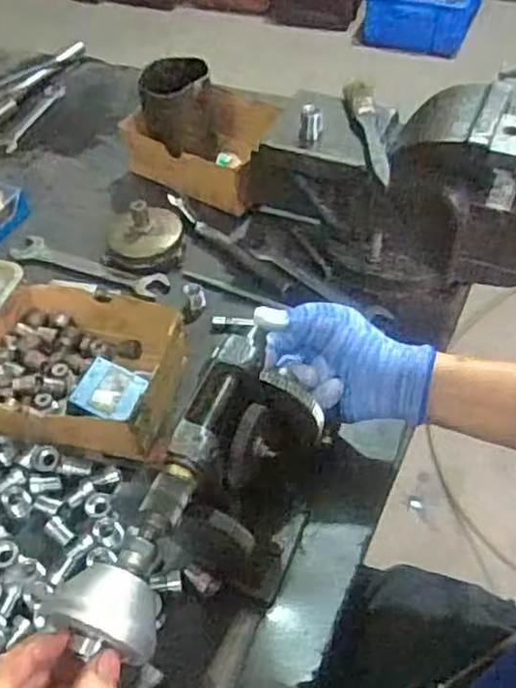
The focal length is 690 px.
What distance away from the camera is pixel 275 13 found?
2.459 metres

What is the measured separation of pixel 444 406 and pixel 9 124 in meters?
0.669

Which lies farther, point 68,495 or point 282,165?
point 282,165

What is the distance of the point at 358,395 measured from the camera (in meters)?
0.510

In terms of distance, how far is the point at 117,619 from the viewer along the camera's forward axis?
282mm

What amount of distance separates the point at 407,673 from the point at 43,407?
14.79 inches

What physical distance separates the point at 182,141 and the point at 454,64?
6.509ft

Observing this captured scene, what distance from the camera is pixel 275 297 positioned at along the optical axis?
0.682m

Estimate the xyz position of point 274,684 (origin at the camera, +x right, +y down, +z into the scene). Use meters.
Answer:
(0.011, 0.223, 0.426)

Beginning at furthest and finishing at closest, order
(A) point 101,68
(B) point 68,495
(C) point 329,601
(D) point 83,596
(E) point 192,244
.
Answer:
1. (A) point 101,68
2. (E) point 192,244
3. (B) point 68,495
4. (C) point 329,601
5. (D) point 83,596

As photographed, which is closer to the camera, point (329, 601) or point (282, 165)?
point (329, 601)

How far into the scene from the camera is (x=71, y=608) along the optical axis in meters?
0.282

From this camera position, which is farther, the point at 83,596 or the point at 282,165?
the point at 282,165

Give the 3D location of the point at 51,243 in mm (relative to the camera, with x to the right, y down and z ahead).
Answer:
(-217, -101, 749)

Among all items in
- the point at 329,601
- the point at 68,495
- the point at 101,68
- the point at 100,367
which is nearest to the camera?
the point at 329,601

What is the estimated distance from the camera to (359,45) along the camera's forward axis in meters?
2.428

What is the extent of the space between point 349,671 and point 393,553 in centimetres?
58.9

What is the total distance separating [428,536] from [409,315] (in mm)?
610

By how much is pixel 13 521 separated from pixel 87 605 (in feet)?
0.831

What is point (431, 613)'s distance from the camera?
57.2cm

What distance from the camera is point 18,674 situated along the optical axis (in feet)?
0.861

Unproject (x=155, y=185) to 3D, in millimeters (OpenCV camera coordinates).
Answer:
(-116, -173, 812)

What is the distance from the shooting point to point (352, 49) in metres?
2.437
